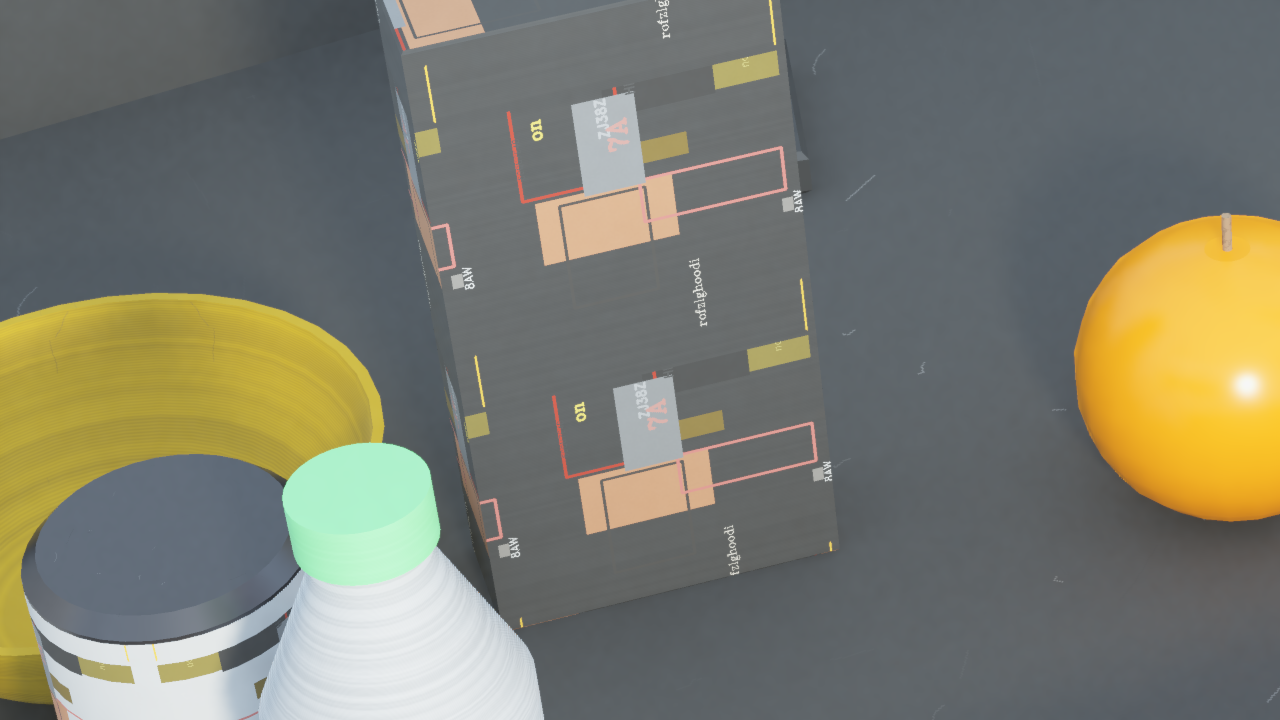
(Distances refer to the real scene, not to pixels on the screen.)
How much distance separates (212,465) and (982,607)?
0.224m

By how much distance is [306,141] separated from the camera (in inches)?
48.08

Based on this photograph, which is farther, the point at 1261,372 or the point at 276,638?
the point at 1261,372

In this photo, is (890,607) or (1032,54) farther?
(1032,54)

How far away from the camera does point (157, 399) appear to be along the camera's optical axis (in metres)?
1.072

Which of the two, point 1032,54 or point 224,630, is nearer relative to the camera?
point 224,630

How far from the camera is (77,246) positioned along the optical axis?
1.186 m

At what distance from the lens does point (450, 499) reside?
3.473 feet

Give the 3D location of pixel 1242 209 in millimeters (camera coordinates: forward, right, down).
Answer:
(1129, 177, -44)

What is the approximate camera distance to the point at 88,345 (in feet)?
3.517

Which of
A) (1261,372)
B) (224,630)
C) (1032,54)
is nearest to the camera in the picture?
(224,630)

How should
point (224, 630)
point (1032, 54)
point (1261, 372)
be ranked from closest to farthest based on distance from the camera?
1. point (224, 630)
2. point (1261, 372)
3. point (1032, 54)

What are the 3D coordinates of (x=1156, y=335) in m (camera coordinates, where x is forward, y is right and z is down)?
(0.972, 0.131, -0.006)

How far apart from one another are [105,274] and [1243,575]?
375 mm

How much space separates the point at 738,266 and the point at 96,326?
0.207 meters

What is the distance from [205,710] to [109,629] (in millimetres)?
29

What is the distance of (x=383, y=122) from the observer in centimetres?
122.5

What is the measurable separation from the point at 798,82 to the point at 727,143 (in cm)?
27.8

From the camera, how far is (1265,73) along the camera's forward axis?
1188 mm

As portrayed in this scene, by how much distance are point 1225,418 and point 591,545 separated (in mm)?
167

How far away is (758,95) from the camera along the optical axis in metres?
0.936

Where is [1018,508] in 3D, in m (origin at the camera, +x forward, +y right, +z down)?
(1.026, 0.101, 0.040)

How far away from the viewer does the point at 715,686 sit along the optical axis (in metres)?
0.981
